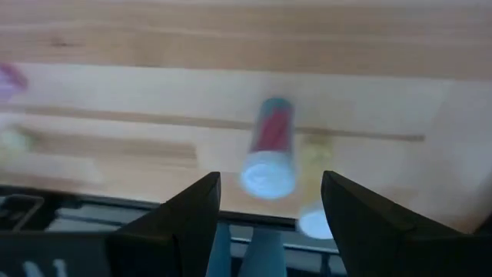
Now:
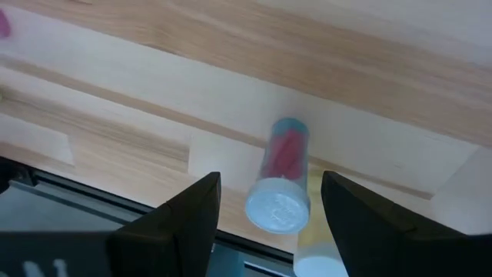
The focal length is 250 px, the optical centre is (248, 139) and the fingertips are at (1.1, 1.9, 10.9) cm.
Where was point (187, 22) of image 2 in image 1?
[161, 38]
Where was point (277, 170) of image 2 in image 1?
[265, 145]
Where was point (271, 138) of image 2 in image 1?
[258, 118]
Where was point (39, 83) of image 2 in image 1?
[58, 120]
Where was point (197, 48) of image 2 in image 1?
[177, 57]
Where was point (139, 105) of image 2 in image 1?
[143, 119]
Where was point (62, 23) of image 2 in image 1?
[62, 66]
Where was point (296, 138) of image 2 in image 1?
[279, 114]
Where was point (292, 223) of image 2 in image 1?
[284, 188]
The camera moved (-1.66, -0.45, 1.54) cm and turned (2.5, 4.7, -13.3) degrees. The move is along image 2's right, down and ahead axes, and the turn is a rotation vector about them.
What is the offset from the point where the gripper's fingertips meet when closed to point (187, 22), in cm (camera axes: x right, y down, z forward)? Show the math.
Match in image 1: (161, 38)
Lens distortion: small
Without the rotation = (161, 38) rotated by (-2.5, -4.7, 13.3) degrees = (164, 28)
Shift in x = 164 - 187 = -23 px
Pixels from centre = 164 - 248 = -84 px
Depth = (focal length × move right - pixels from centre × move ahead) / shift = (250 × (-1.66) - (-84) × 1.54) / (-23) = (-415 - (-129.36)) / (-23) = -285.64 / (-23) = 12.4 cm
Right of the camera = (x - centre x) × depth / focal length = (187 - 248) × 12.4 / 250 = -3.0 cm
Down from the camera = (y - centre y) × depth / focal length = (22 - 139) × 12.4 / 250 = -5.8 cm
Offset = (right, down, depth) - fingertips = (-3.0, -5.8, 12.4) - (1.1, 1.9, 10.9) = (-4.1, -7.7, 1.5) cm
Between the fingers? no
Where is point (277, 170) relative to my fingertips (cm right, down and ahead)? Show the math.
Match in image 1: (265, 145)
Lens distortion: small
Without the rotation = (265, 145) rotated by (-2.5, -4.7, 13.3) degrees = (242, 157)
Shift in x = 242 - 277 = -35 px
Pixels from centre = 242 - 248 = -6 px
Depth = (focal length × move right - pixels from centre × move ahead) / shift = (250 × (-1.66) - (-6) × 1.54) / (-35) = (-415 - (-9.24)) / (-35) = -405.76 / (-35) = 11.6 cm
Right of the camera = (x - centre x) × depth / focal length = (277 - 248) × 11.6 / 250 = 1.3 cm
Down from the camera = (y - centre y) × depth / focal length = (170 - 139) × 11.6 / 250 = 1.4 cm
Offset = (right, down, depth) - fingertips = (1.3, 1.4, 11.6) - (1.1, 1.9, 10.9) = (0.2, -0.5, 0.7) cm
Between the fingers? maybe
